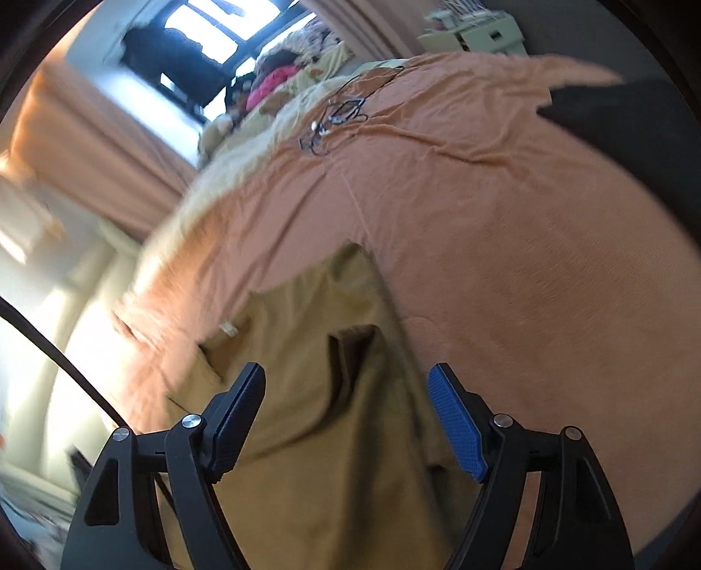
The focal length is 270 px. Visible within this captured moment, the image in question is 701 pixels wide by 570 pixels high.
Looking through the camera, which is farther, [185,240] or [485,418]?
[185,240]

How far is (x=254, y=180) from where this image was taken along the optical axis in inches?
31.00

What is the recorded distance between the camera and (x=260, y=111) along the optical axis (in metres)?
1.250

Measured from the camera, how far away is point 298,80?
1.161 metres

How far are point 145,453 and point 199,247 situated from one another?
985mm

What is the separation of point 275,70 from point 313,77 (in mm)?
275

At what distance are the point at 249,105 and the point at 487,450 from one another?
73.92 inches

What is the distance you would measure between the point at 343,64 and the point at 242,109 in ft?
2.297

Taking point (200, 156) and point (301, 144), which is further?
point (200, 156)

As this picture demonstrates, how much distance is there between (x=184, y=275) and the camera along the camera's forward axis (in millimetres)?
906

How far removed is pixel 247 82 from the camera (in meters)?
1.411

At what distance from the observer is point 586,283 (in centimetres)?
18.5

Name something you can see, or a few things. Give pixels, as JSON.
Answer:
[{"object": "bedspread", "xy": [504, 219]}, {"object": "dark cloth", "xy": [623, 119]}, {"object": "dark cord", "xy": [342, 109]}]

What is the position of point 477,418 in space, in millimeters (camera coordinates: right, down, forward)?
(40, 38, 74)

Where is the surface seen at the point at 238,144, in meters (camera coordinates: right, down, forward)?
(-0.642, -0.870, 1.314)

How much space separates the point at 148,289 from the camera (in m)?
0.993

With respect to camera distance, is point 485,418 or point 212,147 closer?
point 485,418

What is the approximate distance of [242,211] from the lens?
28.72 inches
